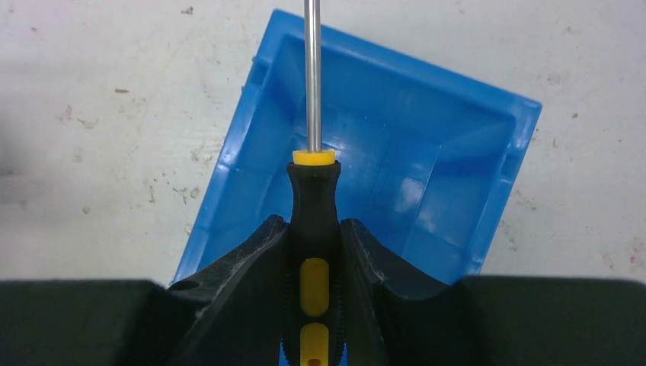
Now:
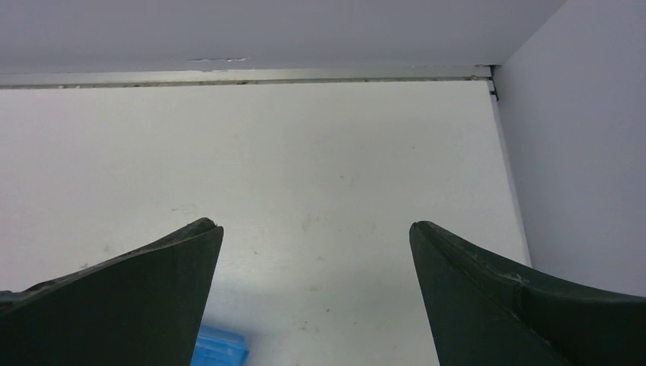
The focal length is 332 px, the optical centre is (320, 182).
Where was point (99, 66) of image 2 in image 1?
out of view
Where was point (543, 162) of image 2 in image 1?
out of view
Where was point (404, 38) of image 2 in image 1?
out of view
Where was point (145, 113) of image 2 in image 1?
out of view
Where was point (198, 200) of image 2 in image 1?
out of view
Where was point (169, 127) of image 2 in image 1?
out of view
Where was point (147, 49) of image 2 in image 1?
out of view
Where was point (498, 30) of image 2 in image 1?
out of view
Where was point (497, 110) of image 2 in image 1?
out of view
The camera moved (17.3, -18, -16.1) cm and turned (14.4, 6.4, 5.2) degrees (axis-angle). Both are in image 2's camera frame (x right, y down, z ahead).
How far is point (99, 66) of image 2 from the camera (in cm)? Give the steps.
Same point in image 1: out of view, so can't triangulate
Estimated depth ≈ 53.4 cm
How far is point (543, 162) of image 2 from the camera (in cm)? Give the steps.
Same point in image 1: out of view, so can't triangulate
Estimated depth ≈ 51.7 cm
